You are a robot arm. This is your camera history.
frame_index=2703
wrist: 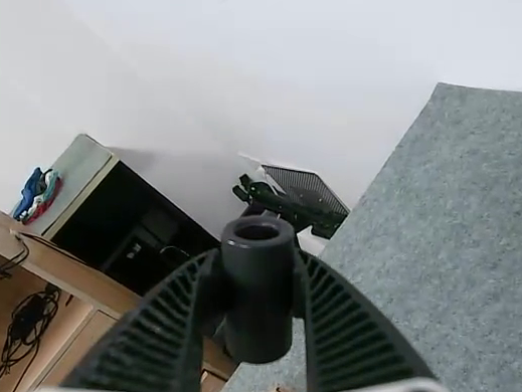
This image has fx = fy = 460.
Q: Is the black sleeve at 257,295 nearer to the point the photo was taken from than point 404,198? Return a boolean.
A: True
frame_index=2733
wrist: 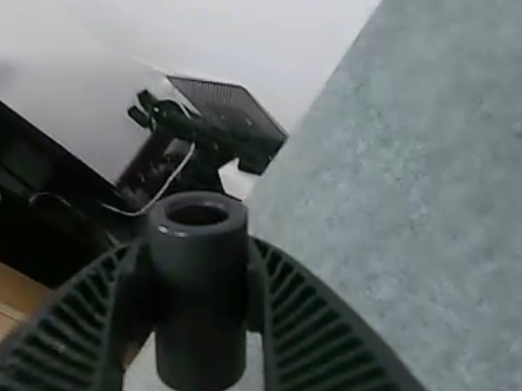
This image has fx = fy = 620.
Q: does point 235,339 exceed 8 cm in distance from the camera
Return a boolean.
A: True
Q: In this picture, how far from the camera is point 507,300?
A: 38.4 cm
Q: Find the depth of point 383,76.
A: 51.1 cm
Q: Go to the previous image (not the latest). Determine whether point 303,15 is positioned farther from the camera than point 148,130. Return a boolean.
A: False
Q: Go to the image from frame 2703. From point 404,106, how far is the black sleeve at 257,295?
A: 56.1 cm
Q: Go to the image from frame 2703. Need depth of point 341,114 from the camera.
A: 74.7 cm
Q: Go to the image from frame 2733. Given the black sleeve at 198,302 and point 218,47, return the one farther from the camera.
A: Point 218,47
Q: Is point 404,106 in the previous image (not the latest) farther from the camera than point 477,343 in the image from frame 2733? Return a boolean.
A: True
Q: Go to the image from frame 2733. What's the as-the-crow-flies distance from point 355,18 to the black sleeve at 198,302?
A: 58.4 cm
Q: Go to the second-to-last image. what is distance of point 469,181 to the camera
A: 47.0 cm
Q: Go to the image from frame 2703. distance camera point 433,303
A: 42.7 cm
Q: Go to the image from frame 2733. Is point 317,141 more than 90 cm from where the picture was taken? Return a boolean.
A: False
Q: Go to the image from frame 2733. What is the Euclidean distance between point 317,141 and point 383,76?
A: 7.5 cm
